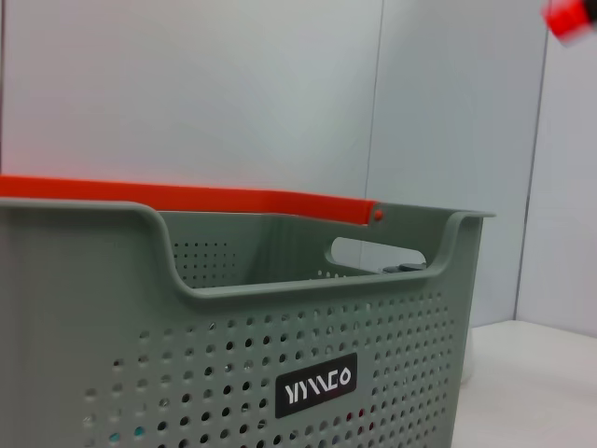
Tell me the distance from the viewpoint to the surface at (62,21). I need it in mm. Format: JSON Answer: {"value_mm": 447}
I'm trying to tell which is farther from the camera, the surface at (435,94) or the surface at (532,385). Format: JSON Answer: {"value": "surface at (435,94)"}
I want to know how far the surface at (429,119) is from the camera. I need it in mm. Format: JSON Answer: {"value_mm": 735}
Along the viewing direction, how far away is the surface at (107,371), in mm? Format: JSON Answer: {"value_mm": 224}
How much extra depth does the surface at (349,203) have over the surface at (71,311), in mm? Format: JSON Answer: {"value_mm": 315}
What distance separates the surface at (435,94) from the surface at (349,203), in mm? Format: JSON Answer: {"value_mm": 286}
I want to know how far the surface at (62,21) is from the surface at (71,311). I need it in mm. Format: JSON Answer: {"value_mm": 318}
